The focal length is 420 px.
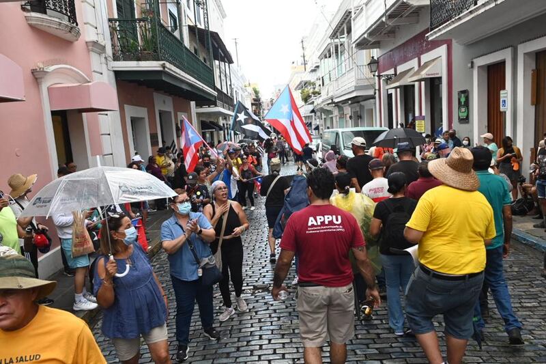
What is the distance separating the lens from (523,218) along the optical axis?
7934 millimetres

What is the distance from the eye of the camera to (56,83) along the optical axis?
25.3 ft

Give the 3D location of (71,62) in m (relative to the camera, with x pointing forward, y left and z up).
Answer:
(8.44, 4.09, 2.42)

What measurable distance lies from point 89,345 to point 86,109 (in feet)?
24.5

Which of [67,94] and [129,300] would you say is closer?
[129,300]

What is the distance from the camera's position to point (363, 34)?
1761 cm

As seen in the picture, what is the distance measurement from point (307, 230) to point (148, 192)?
1.40 m

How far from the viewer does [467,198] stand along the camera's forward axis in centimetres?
309

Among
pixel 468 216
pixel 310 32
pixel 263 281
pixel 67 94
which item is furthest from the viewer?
pixel 310 32

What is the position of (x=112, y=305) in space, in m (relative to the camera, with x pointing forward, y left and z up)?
(3.16, 1.22, -0.94)

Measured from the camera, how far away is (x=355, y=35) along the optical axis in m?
19.3

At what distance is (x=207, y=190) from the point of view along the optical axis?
24.2 ft

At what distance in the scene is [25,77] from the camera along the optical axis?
22.5 ft

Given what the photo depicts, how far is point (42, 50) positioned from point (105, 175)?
538 cm

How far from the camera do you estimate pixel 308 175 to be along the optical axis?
10.9ft

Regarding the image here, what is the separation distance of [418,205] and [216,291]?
3.58 metres

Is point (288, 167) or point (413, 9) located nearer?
point (413, 9)

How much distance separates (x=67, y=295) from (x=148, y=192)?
3.29 metres

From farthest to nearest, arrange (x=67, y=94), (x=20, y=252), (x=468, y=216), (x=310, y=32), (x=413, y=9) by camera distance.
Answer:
(x=310, y=32) → (x=413, y=9) → (x=67, y=94) → (x=20, y=252) → (x=468, y=216)

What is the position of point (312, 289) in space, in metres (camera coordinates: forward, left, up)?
(3.17, -0.30, -0.82)

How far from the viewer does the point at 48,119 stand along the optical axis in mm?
7391

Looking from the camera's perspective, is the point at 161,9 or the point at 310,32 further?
the point at 310,32

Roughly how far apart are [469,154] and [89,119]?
827 centimetres
